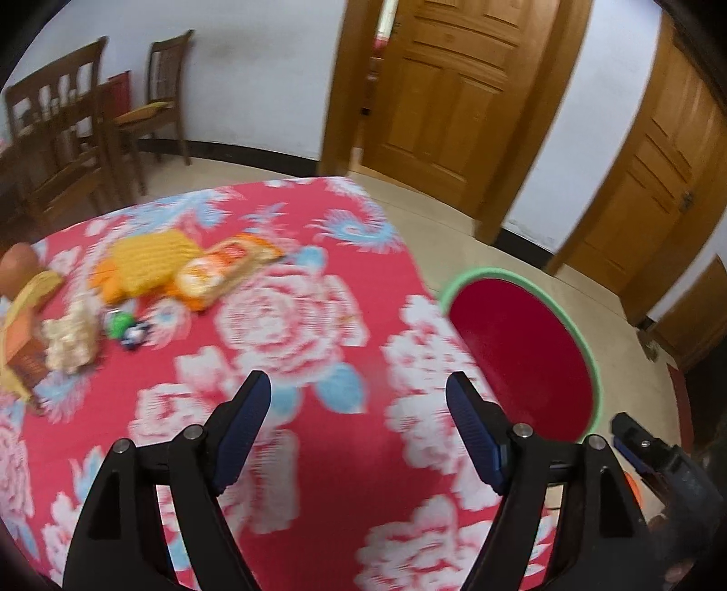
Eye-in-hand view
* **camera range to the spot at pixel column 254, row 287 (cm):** 22.4
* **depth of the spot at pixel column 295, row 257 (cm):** 25.6
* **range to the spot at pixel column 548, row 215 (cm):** 110.0
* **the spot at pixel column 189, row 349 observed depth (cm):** 17.7
